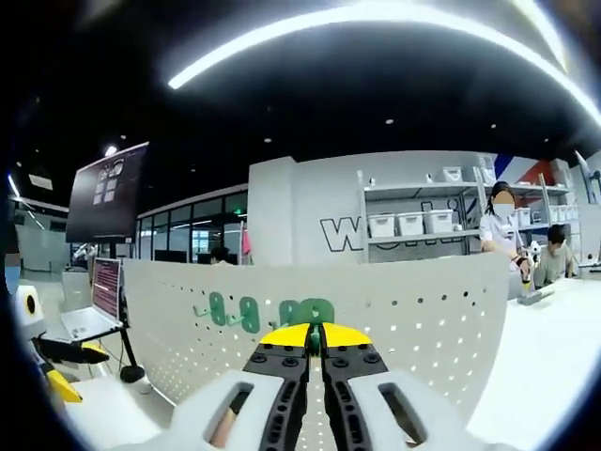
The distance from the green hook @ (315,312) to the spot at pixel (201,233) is 451 cm.
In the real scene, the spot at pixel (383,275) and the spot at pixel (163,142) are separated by 326 cm, point to point.
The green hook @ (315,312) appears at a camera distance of 12 cm.
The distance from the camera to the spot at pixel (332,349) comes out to 8 cm.
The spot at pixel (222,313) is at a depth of 22 cm.
